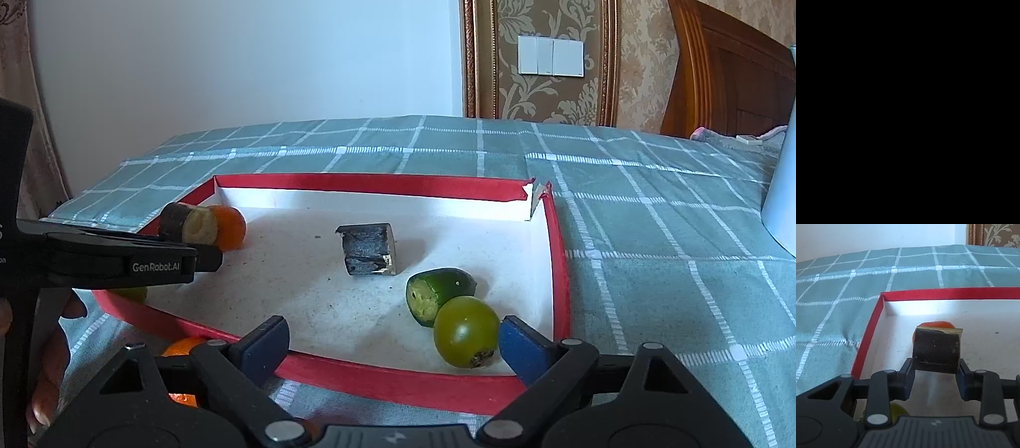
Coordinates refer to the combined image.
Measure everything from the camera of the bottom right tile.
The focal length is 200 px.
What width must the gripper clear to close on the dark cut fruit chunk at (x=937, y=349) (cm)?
3.2
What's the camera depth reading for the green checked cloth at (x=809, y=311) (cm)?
27.5
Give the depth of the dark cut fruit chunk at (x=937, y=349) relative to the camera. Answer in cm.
13.2
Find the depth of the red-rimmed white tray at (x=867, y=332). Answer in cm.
18.8
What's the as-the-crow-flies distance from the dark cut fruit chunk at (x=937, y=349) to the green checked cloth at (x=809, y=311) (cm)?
25.3
